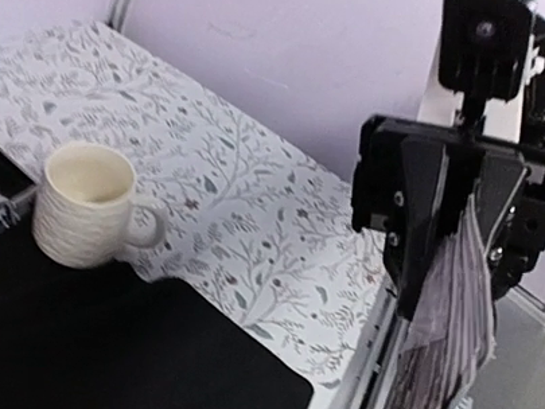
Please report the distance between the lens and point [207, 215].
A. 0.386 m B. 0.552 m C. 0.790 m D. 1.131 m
B
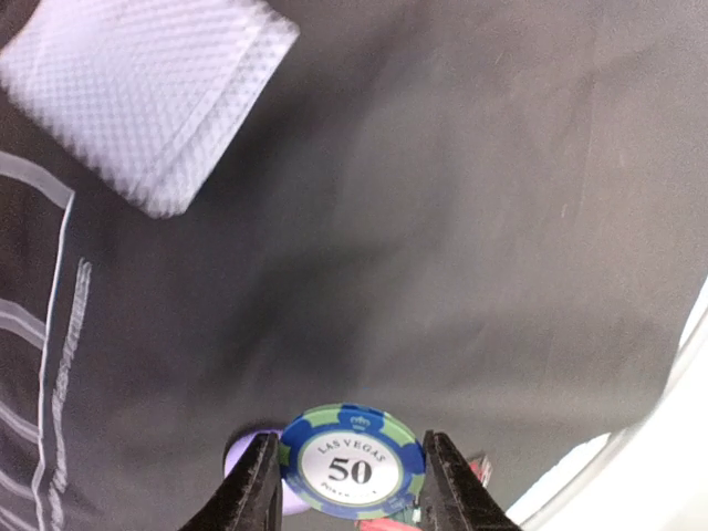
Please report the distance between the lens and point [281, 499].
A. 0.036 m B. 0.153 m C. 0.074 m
C
